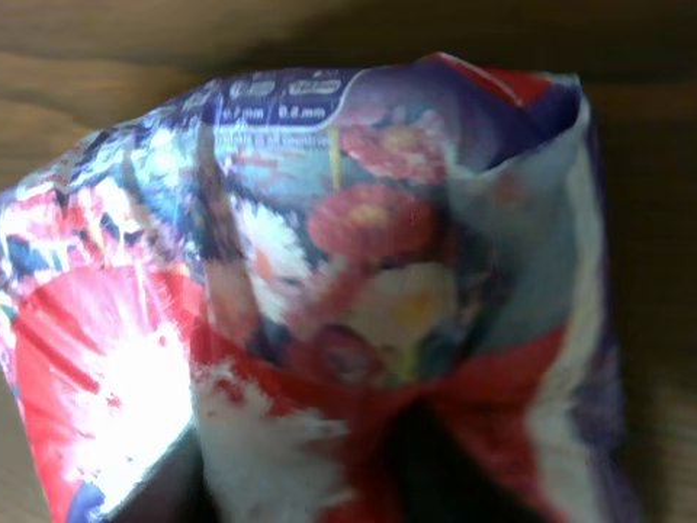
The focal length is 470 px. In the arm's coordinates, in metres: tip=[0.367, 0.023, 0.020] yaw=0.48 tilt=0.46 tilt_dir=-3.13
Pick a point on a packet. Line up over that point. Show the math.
Packet: pixel (334, 276)
Spot straight below the gripper: (352, 363)
Offset right in the image ≈ 0.013 m (measured in the arm's xy plane; from this camera angle, the point appears left of the landing spot)
Offset up in the image ≈ 0.038 m
Image right, in the arm's axes = (cos(yaw), sin(yaw)) = (cos(0.48), sin(0.48)) = (0.887, 0.462)
Image up, in the arm's axes = (-sin(yaw), cos(yaw)) = (-0.462, 0.887)
Move = offset right * image right + offset up * image up = 0.013 * (0.887, 0.462) + 0.038 * (-0.462, 0.887) = (-0.006, 0.040) m
Target = tip + move = (0.367, 0.023) + (-0.006, 0.040) = (0.361, 0.063) m
Distance to move = sqrt((-0.006)^2 + 0.040^2) = 0.040 m
Lined up before the move (within 0.02 m)? 0.040 >= 0.02, so no
